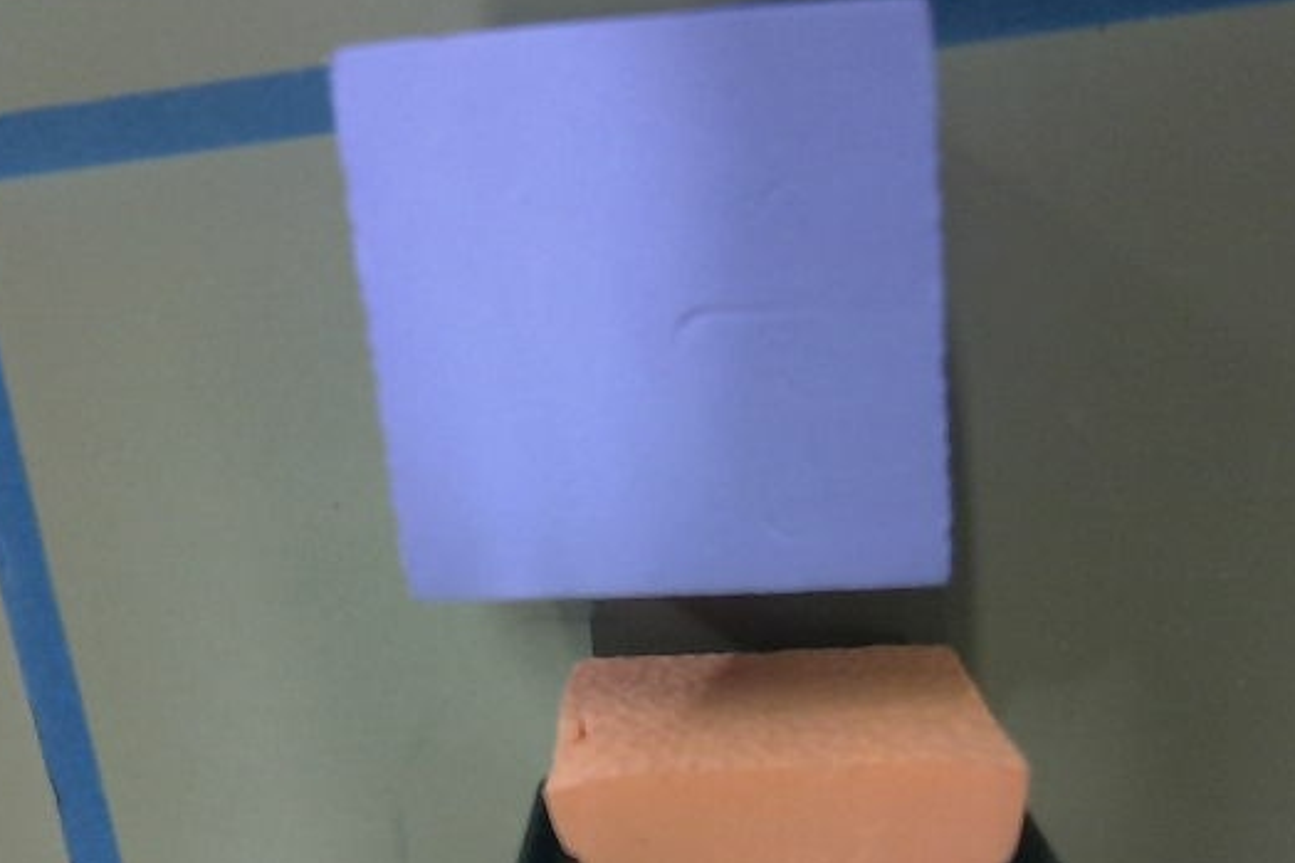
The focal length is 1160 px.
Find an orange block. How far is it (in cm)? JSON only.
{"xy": [787, 861], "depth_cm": 13.2}
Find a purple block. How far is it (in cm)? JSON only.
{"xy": [663, 293], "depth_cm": 12.1}
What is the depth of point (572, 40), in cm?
11.6
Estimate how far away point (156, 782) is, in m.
0.207
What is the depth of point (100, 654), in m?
0.202
